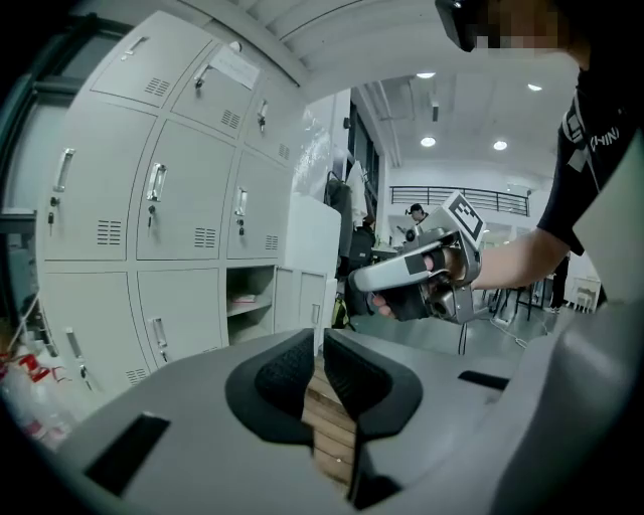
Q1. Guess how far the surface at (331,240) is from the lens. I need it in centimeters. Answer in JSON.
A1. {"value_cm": 111.0}

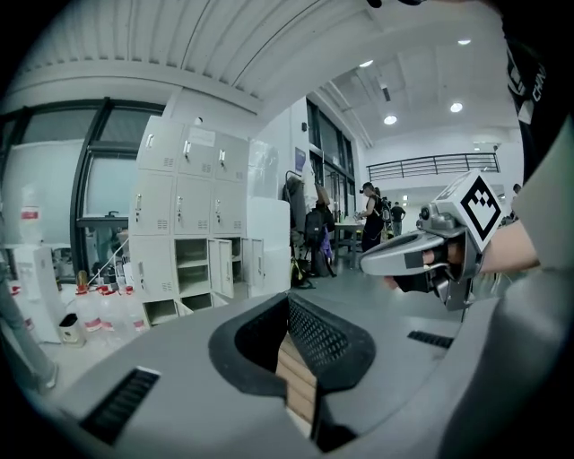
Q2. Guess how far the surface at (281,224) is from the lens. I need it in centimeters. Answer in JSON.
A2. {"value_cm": 151.6}

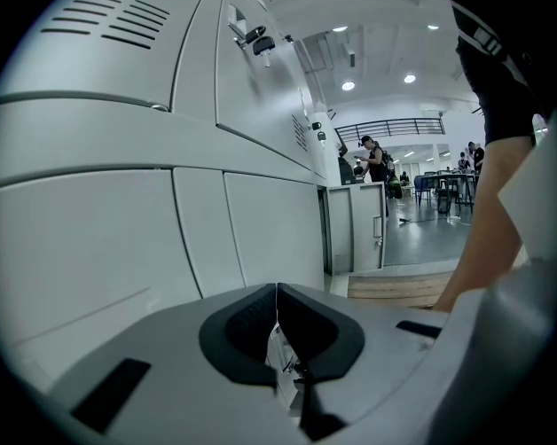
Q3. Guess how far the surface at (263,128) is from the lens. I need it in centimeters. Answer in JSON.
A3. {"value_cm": 12.7}

